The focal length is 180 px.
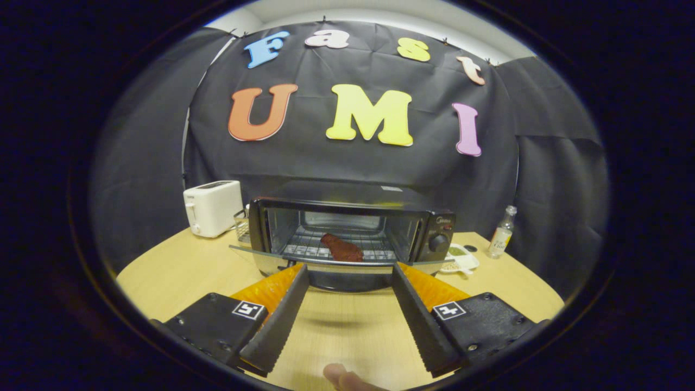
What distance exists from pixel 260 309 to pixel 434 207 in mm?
289

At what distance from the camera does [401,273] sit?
0.12 metres

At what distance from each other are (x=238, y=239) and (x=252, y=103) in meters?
0.67

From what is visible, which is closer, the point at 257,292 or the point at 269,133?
the point at 257,292

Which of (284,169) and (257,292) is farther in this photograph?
(284,169)

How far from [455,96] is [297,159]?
874mm

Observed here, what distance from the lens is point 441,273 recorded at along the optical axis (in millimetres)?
367

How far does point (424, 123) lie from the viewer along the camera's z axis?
669 millimetres

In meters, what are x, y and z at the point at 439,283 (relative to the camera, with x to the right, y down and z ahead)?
(0.062, 0.069, 0.099)

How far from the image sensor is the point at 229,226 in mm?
501

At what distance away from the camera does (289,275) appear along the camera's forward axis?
0.394ft

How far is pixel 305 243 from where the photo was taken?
40.1 centimetres

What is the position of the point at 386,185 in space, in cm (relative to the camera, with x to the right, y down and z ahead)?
(13.9, -5.9, 69.8)

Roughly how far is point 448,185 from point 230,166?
0.99 meters

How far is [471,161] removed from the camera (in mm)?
691

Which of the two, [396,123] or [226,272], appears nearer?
[226,272]

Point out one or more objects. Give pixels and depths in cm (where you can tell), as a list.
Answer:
- food [342,248]
- toaster oven [353,231]: 50.0 cm
- small wire basket [241,225]
- white toaster [213,208]: 40.8 cm
- clear bottle [502,232]
- wire rack [304,247]

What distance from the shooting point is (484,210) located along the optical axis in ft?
2.45
